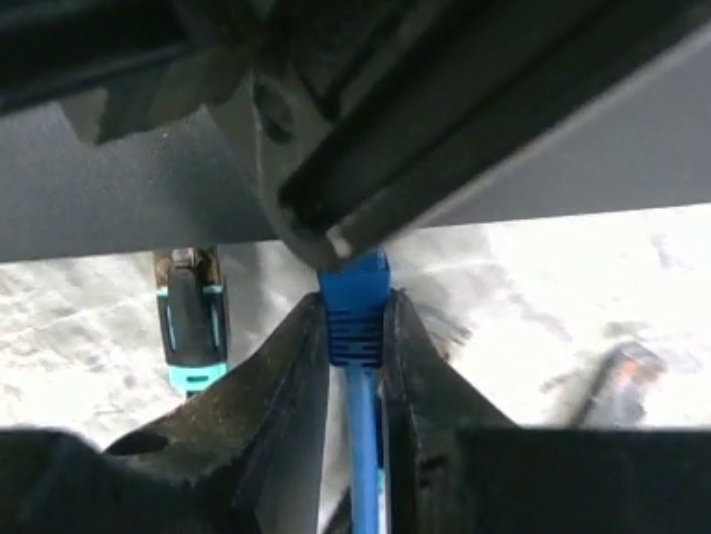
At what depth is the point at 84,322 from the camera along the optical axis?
0.15 meters

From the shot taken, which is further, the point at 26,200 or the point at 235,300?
the point at 235,300

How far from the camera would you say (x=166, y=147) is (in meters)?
0.12

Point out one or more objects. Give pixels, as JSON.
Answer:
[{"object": "blue cable plug", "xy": [354, 283]}]

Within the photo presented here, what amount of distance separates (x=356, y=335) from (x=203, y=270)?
0.04m

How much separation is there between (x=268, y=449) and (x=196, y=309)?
85 millimetres

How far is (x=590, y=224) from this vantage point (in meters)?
0.16

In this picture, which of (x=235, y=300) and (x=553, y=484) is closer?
(x=553, y=484)

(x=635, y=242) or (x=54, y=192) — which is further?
(x=635, y=242)

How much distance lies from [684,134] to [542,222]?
44 millimetres

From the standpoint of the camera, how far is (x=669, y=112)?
11.3cm

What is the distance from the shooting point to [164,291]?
0.15 m

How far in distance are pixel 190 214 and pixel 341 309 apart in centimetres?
3.0

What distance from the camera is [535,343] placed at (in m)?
0.17

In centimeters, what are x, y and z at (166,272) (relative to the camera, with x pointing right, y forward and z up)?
(-3.8, 14.8, -0.1)

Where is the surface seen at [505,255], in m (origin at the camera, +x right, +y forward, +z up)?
(0.032, 0.158, 0.003)

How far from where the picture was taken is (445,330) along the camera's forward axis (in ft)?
0.55

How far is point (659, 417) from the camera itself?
0.19 m
